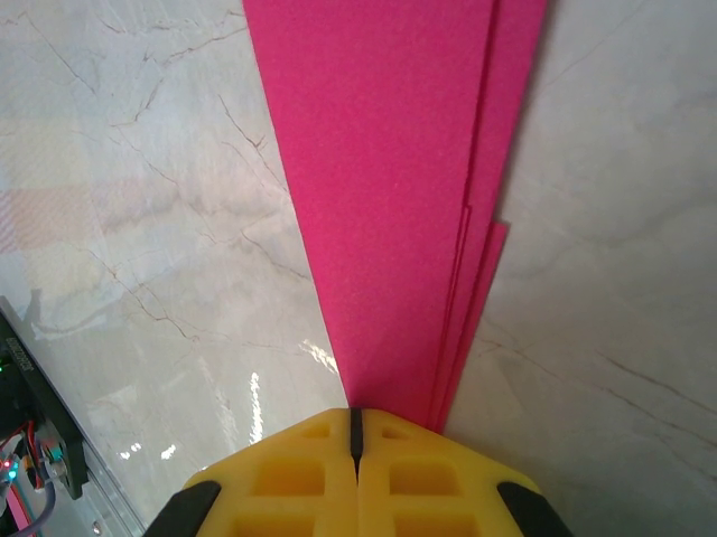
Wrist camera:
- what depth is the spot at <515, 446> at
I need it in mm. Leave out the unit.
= 72
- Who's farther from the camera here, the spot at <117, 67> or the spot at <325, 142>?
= spot at <117, 67>
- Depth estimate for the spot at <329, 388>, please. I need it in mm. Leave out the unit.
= 100
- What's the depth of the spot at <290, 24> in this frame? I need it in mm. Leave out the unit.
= 76
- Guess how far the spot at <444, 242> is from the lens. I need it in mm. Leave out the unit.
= 68
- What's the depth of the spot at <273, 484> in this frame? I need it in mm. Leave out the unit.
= 71
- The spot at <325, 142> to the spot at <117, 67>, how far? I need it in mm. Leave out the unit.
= 88
